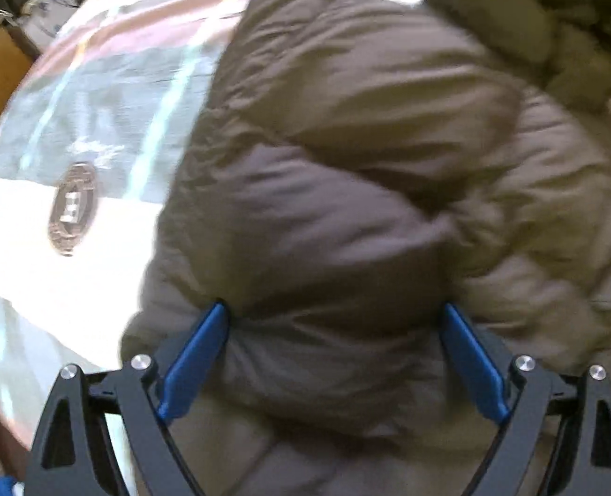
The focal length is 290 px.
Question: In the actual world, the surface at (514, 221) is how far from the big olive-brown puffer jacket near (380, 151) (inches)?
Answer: Straight line: 2.4 inches.

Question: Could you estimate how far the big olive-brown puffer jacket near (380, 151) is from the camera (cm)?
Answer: Close to 10.0 centimetres.

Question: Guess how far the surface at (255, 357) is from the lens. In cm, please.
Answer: I'd say 11.0 centimetres.

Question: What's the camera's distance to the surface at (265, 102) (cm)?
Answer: Depth: 10.5 centimetres.

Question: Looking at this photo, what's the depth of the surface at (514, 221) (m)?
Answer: The surface at (514, 221) sits about 0.090 metres away.

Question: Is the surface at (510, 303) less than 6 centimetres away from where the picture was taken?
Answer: nope

